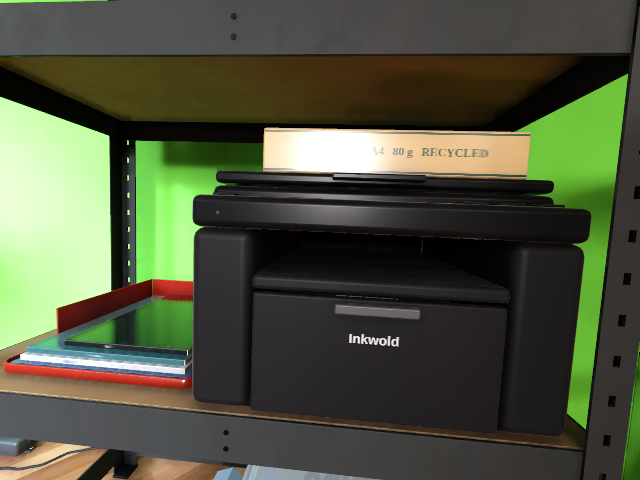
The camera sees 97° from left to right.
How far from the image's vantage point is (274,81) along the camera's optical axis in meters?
0.399

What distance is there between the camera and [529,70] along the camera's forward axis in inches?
13.53

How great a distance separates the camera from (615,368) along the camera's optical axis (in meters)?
0.255

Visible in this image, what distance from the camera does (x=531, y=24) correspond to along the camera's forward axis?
9.60 inches

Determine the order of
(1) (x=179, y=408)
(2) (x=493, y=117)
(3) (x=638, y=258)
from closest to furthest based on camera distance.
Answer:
(3) (x=638, y=258), (1) (x=179, y=408), (2) (x=493, y=117)

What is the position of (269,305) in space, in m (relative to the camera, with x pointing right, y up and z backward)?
(-0.051, -0.066, -0.283)

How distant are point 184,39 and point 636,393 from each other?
1.056m

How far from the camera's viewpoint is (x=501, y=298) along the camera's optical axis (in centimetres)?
26.4

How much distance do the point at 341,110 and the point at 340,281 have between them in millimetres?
346

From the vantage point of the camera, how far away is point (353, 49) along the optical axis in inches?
10.13

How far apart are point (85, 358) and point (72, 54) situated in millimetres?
346

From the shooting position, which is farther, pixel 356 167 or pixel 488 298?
pixel 356 167

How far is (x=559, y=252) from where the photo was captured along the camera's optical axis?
25.8 cm

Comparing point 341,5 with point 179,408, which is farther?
point 179,408

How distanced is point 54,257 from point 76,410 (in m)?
0.608

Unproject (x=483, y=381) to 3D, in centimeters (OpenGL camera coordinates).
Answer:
(15.7, -13.6, -27.1)

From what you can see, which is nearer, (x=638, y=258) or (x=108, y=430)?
(x=638, y=258)

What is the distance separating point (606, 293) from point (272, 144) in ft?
1.173

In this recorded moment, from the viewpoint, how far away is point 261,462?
0.964ft

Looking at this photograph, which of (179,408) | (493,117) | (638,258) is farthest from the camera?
(493,117)

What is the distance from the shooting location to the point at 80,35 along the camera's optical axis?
0.910ft

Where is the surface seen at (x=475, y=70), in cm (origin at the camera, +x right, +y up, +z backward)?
(19.2, 21.0, -34.9)

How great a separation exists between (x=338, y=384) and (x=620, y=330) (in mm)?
260
